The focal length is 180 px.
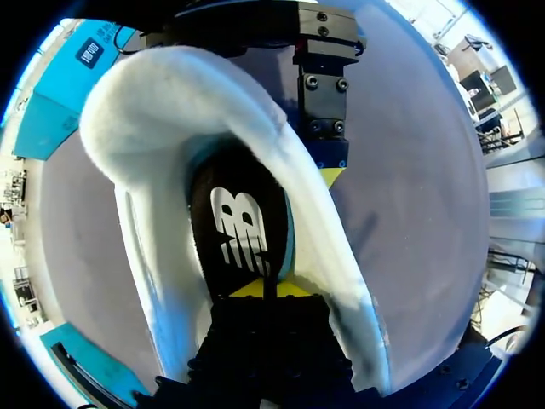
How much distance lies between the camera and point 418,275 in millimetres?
131

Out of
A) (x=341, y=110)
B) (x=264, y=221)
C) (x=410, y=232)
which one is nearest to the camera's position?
(x=341, y=110)

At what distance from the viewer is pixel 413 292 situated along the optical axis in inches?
5.13

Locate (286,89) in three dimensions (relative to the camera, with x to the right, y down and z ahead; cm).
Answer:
(1.4, -10.6, 13.5)

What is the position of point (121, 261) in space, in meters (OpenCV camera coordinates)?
(-0.160, 0.056, 0.137)

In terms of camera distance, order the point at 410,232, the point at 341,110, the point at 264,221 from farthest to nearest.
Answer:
the point at 410,232 → the point at 264,221 → the point at 341,110

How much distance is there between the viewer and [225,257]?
0.346ft

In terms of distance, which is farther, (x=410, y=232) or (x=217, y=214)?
(x=410, y=232)

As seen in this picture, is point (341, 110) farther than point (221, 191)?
No

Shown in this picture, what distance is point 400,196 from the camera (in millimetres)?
132

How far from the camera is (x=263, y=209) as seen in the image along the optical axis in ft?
0.32

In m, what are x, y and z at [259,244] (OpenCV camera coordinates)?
(-0.007, 0.020, 0.101)

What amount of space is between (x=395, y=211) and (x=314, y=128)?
0.12 m

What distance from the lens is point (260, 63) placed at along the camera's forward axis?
0.447 feet

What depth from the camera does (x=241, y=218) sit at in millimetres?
102

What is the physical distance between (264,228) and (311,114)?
63 mm

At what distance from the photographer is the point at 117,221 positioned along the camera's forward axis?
0.452 ft

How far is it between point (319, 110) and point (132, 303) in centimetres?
24.2

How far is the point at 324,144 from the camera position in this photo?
7.3 centimetres

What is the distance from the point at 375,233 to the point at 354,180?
4.9 cm

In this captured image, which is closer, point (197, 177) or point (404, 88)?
point (197, 177)

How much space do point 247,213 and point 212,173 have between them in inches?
1.23
